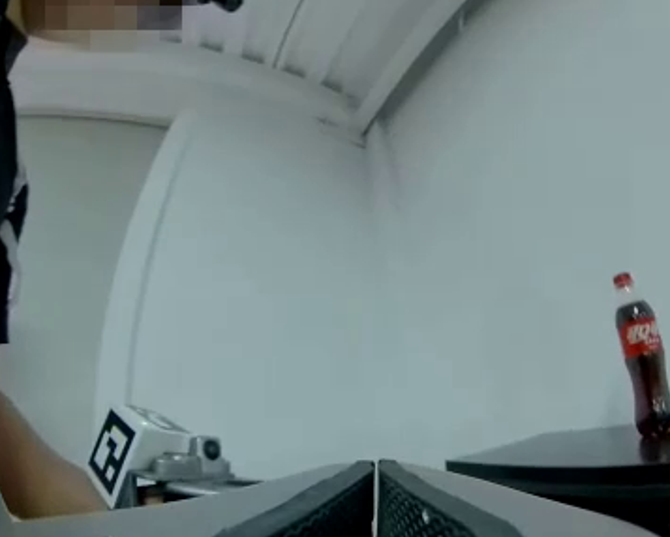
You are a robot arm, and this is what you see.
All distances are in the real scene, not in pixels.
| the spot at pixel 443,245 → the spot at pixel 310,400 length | 74.3 centimetres. |
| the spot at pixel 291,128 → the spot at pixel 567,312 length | 151.1 centimetres. |
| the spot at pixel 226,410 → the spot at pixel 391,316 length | 72.6 centimetres. |
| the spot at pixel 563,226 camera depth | 61.8 centimetres. |
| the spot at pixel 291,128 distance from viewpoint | 151.4 centimetres. |
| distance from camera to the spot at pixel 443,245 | 101.5 centimetres. |
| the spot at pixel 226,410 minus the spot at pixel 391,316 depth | -37.1 centimetres. |
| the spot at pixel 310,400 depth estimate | 90.0 centimetres. |
